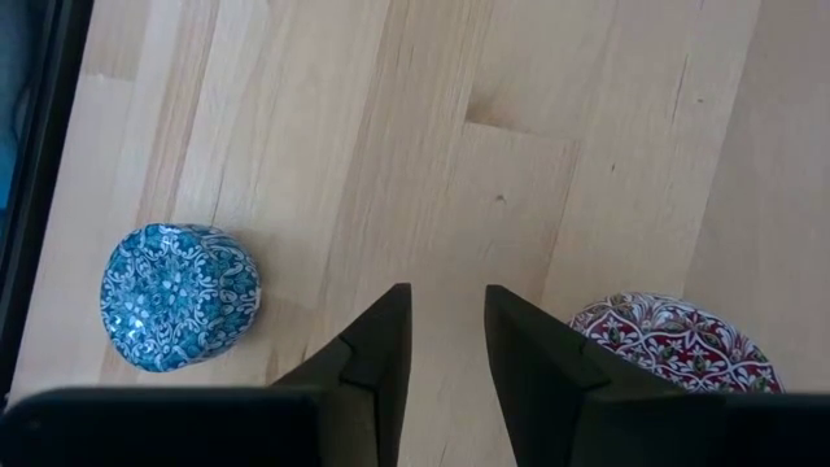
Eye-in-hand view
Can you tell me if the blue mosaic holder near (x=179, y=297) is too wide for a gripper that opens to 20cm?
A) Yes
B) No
B)

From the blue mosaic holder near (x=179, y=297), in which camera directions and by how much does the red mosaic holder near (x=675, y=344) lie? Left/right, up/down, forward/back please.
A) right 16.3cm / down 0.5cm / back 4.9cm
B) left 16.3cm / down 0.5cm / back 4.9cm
A)

